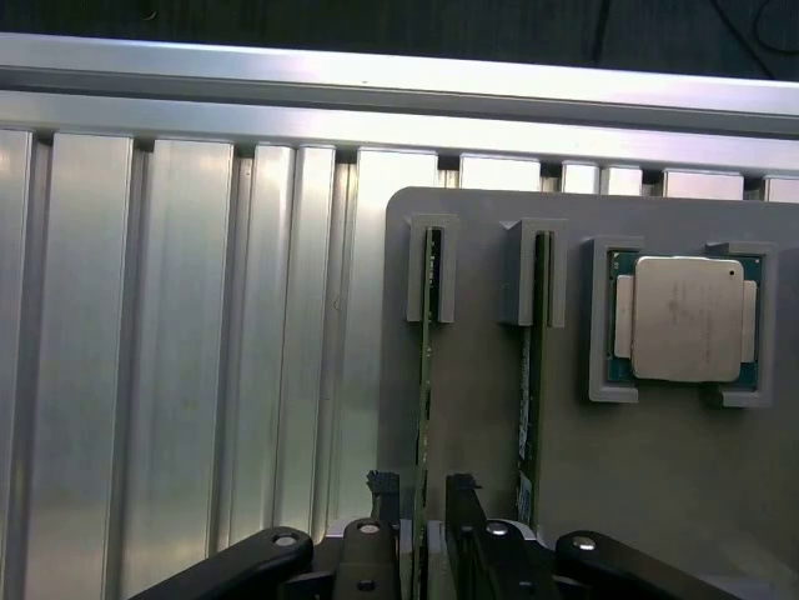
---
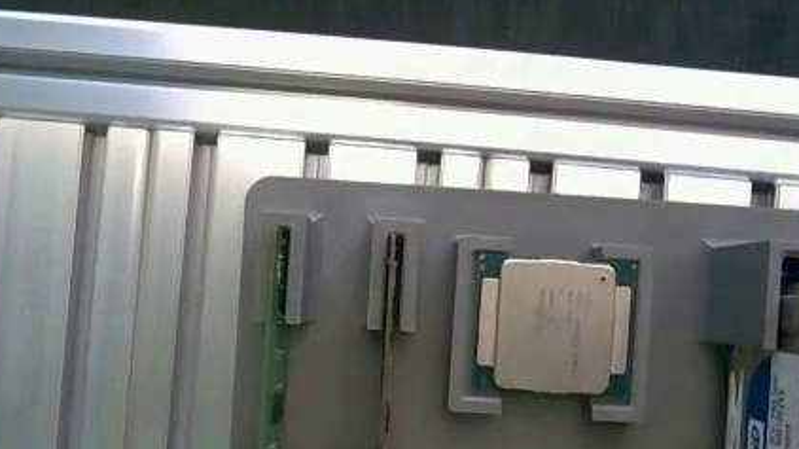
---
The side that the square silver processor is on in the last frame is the right.
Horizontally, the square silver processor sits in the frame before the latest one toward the right.
